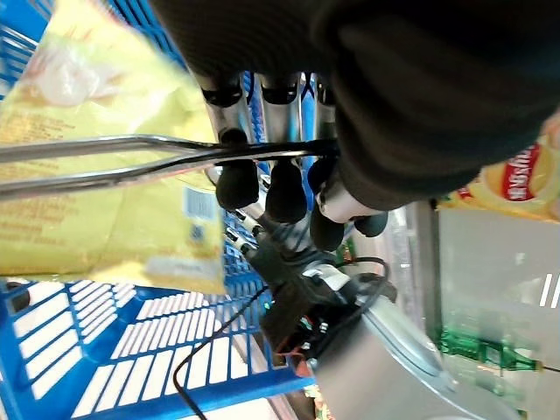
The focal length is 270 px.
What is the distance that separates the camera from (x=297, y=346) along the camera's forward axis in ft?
0.675

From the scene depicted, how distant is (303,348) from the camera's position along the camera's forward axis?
8.02 inches

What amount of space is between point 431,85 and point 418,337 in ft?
0.584

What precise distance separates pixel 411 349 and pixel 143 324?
0.385 metres

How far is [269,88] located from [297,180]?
42mm

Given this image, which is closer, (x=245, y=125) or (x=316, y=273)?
(x=245, y=125)

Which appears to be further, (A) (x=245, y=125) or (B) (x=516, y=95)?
(A) (x=245, y=125)

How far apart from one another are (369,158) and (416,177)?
0.012m

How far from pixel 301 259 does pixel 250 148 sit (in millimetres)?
146

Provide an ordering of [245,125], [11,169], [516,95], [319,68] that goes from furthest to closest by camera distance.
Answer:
1. [11,169]
2. [245,125]
3. [319,68]
4. [516,95]

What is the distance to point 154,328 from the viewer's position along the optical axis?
0.402 meters

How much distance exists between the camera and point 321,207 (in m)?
0.115

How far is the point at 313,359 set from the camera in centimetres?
19.7

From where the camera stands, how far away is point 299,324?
7.99 inches

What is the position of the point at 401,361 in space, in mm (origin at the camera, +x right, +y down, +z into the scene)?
(68, 81, 162)

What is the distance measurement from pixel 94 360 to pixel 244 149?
0.390 meters

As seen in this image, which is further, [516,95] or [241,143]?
[241,143]

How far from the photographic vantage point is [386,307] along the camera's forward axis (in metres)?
0.192

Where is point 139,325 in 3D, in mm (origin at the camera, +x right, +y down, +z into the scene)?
(-220, 149, 411)

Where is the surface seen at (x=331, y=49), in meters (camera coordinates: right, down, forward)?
(0.009, -0.037, 0.057)

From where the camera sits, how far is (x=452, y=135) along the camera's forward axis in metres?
0.054

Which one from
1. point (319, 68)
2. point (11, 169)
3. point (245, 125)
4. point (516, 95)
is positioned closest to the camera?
point (516, 95)

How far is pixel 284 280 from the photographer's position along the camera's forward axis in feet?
0.764
